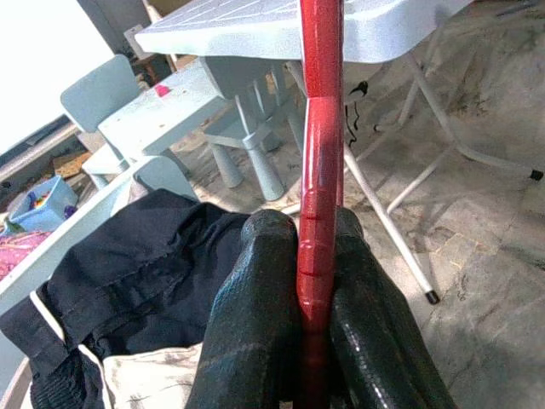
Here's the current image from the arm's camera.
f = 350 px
Q1. Compare the depth of the spot at pixel column 340, row 45 and the spot at pixel column 467, row 170; which is closer to the camera?
A1. Of the two, the spot at pixel column 340, row 45 and the spot at pixel column 467, row 170, the one nearest the camera is the spot at pixel column 340, row 45.

Q2. Is the spot at pixel column 237, row 95 less than 150 cm out from the lens?
A2. Yes

Q3. Which is the more faraway one, the spot at pixel column 88, row 376 or the spot at pixel column 123, row 127?
A3. Between the spot at pixel column 88, row 376 and the spot at pixel column 123, row 127, the more distant from the lens is the spot at pixel column 123, row 127.

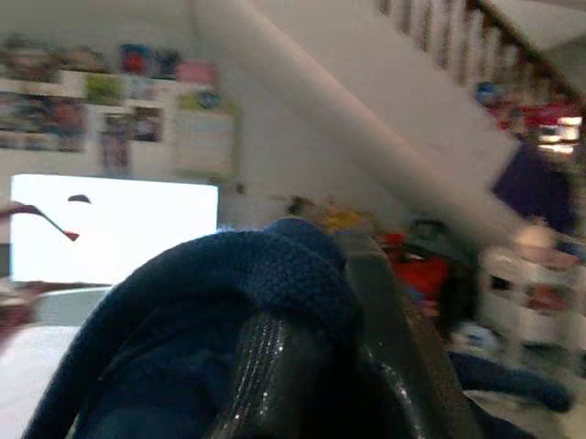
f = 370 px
Q4. Is the spot at pixel column 271, row 284 less than 10 cm out from the lens?
A4. Yes

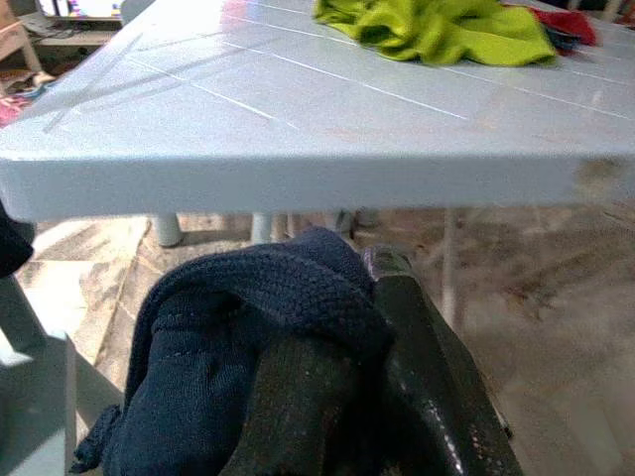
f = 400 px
Q5. Is the spot at pixel column 205, row 459 less than 18 cm out from the lens?
A5. Yes

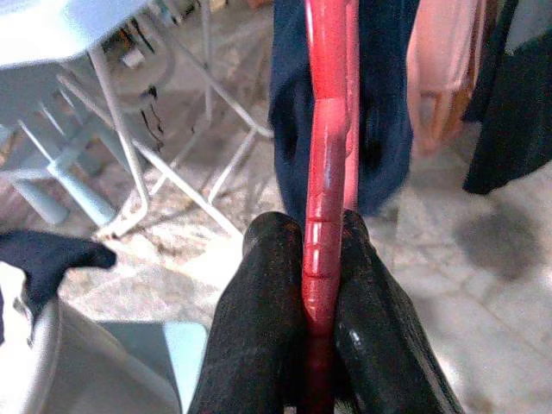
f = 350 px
Q6. Is the spot at pixel column 178, row 223 less than 50 cm out from the lens?
A6. No

